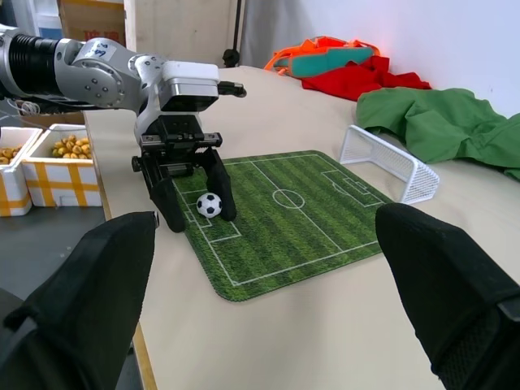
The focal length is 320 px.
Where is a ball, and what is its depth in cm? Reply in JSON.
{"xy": [208, 205], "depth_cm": 28.9}
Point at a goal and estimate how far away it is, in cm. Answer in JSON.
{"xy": [389, 162], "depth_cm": 42.8}
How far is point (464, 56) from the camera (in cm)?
74.9
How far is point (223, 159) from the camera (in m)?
0.401
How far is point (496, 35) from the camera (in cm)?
68.9
